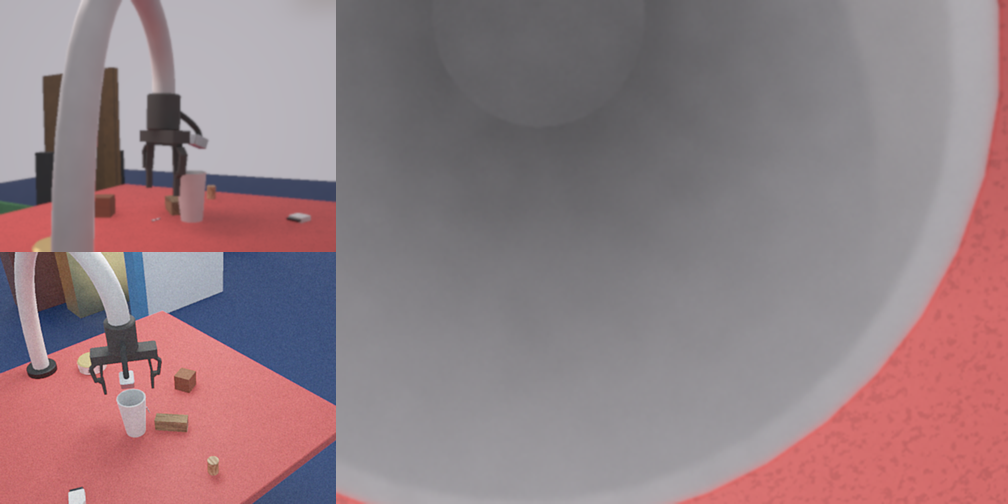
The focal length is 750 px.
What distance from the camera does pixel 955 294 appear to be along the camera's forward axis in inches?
7.24

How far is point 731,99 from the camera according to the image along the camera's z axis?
99 millimetres

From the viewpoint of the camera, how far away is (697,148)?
0.105m

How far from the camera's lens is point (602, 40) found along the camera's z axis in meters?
0.146

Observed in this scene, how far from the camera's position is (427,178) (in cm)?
10.8

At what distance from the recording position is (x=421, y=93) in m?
0.125

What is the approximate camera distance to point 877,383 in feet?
0.625

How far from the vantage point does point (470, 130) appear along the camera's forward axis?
0.440 ft

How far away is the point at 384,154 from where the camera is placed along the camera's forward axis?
3.97 inches
